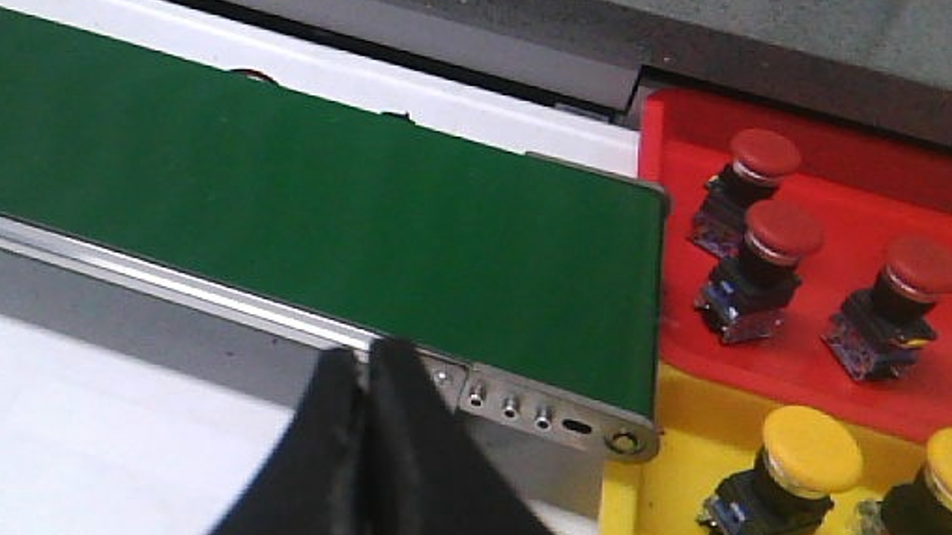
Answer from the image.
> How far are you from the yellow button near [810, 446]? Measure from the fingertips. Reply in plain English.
The gap is 30.9 cm.
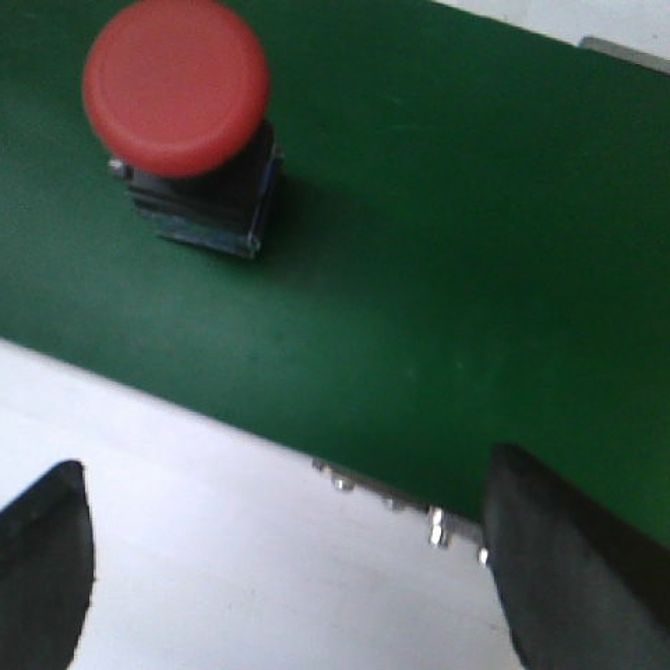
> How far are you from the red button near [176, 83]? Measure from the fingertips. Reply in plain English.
The gap is 8.5 cm.
